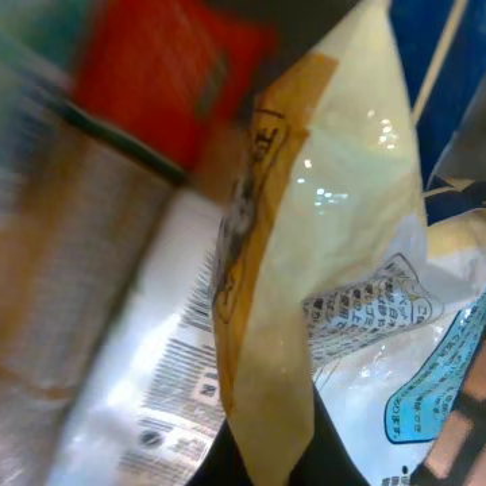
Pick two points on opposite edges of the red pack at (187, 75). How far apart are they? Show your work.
Physical size ≈ 4.8 cm
Opposite edges: (97, 24), (238, 104)
Size in pixels = √((238 - 97)² + (104 - 24)²) = 162 px
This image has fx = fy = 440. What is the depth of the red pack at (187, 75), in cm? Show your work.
Distance = focal length × physical size / size in pixels = 440 × 4.8 / 162 = 13.0 cm
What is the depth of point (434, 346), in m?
0.112
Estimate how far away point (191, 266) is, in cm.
13.1
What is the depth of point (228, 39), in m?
0.144
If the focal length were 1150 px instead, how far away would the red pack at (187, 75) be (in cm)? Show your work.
Distance = focal length × physical size / size in pixels = 1150 × 4.8 / 162 = 34.1 cm
